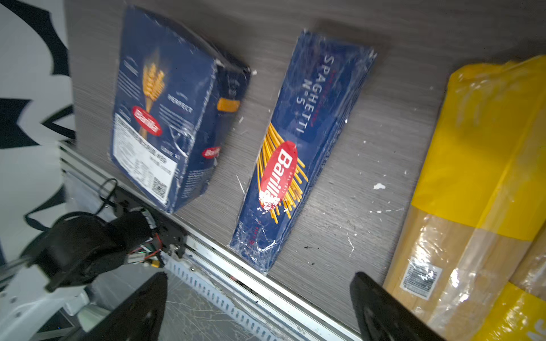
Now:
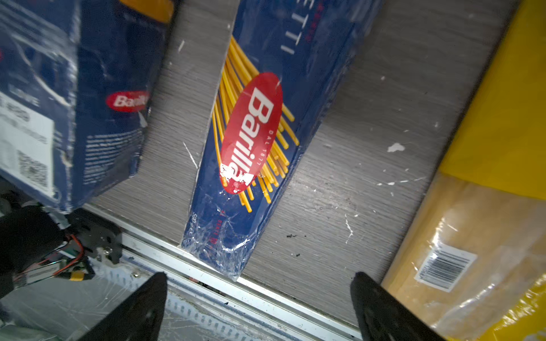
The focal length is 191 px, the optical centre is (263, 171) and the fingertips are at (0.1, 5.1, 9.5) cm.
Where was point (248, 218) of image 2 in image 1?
[276, 227]
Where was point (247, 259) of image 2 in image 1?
[274, 259]
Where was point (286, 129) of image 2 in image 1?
[300, 172]
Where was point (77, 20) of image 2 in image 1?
[200, 120]
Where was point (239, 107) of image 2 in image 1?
[273, 158]
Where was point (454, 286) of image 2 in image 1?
[430, 294]
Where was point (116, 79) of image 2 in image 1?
[208, 142]
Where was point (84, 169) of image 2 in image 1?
[184, 189]
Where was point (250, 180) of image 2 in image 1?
[277, 202]
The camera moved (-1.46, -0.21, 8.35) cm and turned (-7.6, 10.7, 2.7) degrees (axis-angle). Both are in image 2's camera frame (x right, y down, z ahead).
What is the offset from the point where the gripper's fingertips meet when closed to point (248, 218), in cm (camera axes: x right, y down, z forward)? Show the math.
Same point in image 1: (276, 227)
Lens distortion: small, but non-square pixels can throw off triangulation
Estimated depth ~ 15.1 cm
Right of the camera ~ -1.2 cm
Down from the camera ~ 3.5 cm
From the fingertips = (right, down, depth) - fingertips = (-1.2, 3.5, 15.1) - (0.1, 5.1, 9.5) = (-1.3, -1.6, 5.6) cm
Between the fingers? no
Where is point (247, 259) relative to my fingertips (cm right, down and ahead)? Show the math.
Same point in image 1: (274, 259)
Lens distortion: small
With the camera's turn undone = (274, 259) rotated by (7.6, -10.7, -2.7) degrees = (242, 230)
Disparity in y = 230 - 259 = -29 px
Pixels from centre = 230 - 171 = 59 px
Depth = (focal length * move down - pixels from centre * move ahead) / disparity = (191 * (-0.21) - 59 * 8.35) / (-29) = (-40.11 - 492.65) / (-29) = -532.76 / (-29) = 18.4 cm
Right of the camera ~ -1.6 cm
Down from the camera ~ 7.8 cm
From the fingertips = (right, down, depth) - fingertips = (-1.6, 7.8, 18.4) - (0.1, 5.1, 9.5) = (-1.7, 2.7, 8.9) cm
Between the fingers? no
